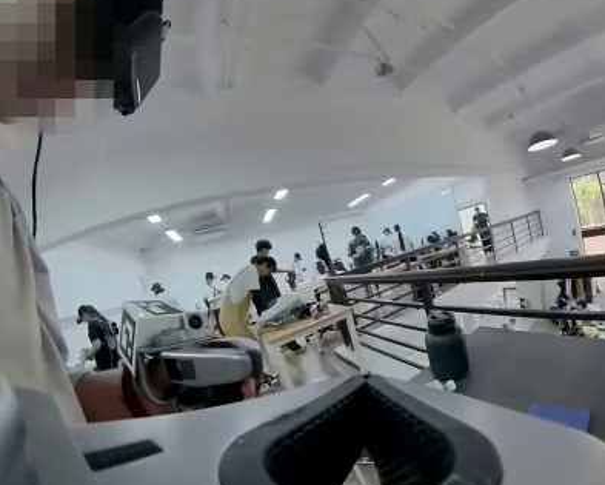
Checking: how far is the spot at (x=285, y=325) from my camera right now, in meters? It's 1.952m away.
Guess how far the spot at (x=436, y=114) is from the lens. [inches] Estimated at 128.1in.
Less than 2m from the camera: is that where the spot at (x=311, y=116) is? No.
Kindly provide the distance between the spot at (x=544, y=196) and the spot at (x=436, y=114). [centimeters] approx 373.4cm
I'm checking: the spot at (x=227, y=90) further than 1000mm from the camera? Yes.
